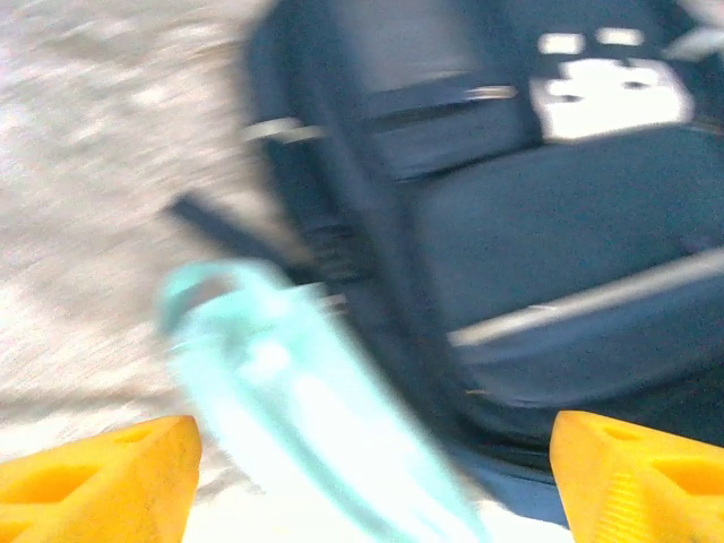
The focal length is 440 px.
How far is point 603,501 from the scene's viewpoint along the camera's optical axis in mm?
74

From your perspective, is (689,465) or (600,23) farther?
(600,23)

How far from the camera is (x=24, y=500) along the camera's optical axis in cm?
6.5

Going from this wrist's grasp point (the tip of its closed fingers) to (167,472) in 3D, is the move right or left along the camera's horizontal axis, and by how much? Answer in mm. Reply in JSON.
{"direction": "left", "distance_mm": 37}

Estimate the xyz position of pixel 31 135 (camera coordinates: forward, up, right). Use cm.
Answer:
(30.0, 9.3, -22.4)

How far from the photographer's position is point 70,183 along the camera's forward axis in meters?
0.297

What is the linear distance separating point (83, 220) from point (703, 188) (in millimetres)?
426

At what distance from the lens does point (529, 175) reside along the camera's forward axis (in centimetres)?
29.3

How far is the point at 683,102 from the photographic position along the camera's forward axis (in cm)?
33.6

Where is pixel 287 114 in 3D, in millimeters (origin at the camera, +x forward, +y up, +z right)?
(297, 105, -48)

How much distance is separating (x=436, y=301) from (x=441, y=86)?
0.156 metres

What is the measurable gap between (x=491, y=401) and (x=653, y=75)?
0.283 metres

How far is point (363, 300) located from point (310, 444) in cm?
8.7

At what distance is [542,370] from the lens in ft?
0.868

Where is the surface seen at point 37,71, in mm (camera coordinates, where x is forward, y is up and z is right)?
(313, 142, -229)

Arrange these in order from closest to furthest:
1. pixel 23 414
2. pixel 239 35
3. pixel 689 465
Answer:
1. pixel 689 465
2. pixel 23 414
3. pixel 239 35

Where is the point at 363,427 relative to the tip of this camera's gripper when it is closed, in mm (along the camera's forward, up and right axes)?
(160, -54, 1)

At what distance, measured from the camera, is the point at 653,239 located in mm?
293

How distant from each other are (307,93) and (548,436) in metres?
0.266

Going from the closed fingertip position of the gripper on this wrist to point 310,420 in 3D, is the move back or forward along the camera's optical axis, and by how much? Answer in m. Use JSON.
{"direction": "forward", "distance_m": 0.154}

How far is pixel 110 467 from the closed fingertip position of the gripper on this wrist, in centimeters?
4.8

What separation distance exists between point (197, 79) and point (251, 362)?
22.6 cm

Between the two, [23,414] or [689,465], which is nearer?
[689,465]

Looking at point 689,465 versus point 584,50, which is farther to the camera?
point 584,50

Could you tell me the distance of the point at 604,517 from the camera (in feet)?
0.243

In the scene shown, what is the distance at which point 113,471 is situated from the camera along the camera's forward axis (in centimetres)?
6.8

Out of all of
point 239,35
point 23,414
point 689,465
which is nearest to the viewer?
point 689,465
